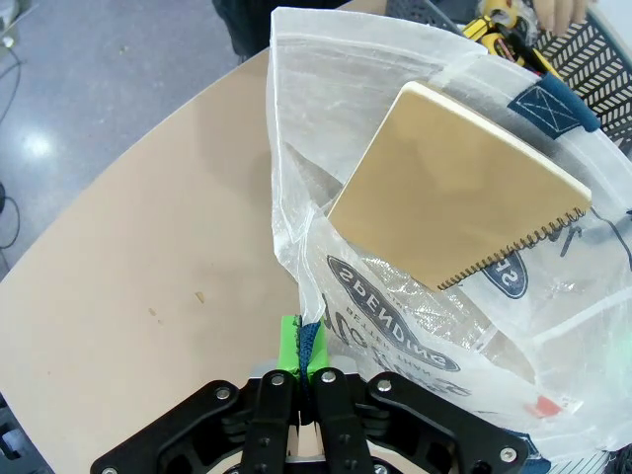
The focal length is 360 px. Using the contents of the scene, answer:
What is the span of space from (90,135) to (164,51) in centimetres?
50.6

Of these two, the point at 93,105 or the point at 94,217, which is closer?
the point at 94,217

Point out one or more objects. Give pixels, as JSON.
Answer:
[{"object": "navy strap", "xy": [307, 341]}, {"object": "bag", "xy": [454, 187]}]

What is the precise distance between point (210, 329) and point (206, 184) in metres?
0.155

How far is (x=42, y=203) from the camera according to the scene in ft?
4.252

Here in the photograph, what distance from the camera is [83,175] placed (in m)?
1.304

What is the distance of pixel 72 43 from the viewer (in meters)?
1.315

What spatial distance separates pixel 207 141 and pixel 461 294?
30.6 centimetres

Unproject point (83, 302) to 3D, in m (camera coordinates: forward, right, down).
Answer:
(0.355, -0.284, 0.058)

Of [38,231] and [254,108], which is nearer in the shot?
[254,108]

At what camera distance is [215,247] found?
1.191 ft

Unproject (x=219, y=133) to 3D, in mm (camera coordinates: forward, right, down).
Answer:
(367, -114, -132)

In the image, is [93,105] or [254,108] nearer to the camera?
[254,108]

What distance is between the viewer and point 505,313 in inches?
11.95

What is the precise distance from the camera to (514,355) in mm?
309

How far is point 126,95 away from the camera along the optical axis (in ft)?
4.323

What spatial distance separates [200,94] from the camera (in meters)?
0.368

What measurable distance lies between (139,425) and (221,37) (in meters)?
1.544
